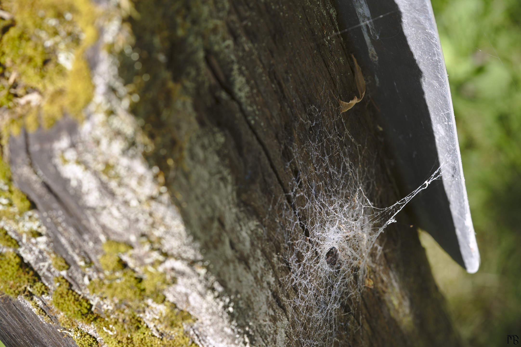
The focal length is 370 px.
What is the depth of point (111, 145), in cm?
8.4
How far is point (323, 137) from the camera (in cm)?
13.2
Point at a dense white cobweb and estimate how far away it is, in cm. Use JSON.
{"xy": [330, 228], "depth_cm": 14.0}
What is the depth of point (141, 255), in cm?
9.6
